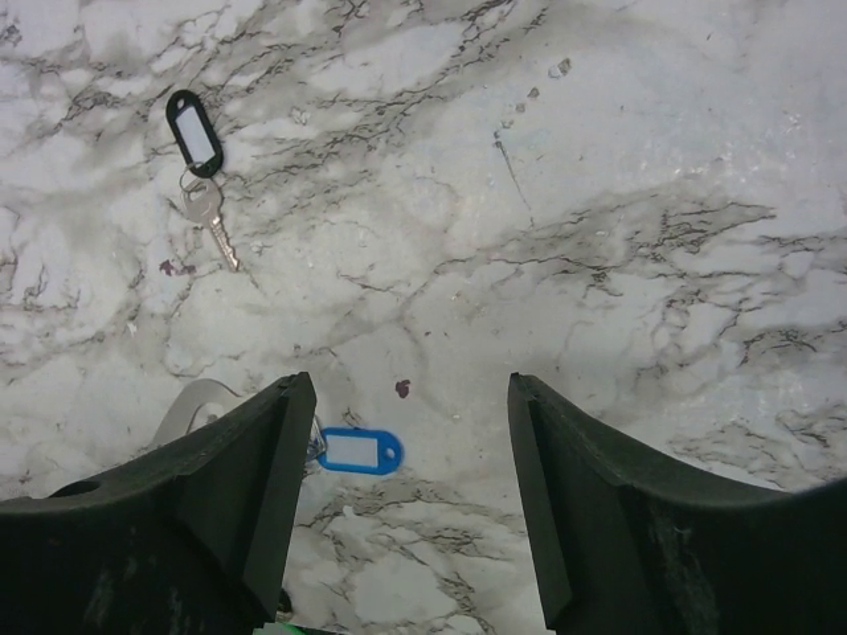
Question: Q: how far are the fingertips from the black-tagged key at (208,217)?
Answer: 184 mm

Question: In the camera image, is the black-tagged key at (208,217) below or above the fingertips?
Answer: above

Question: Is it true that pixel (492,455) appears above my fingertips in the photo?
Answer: no

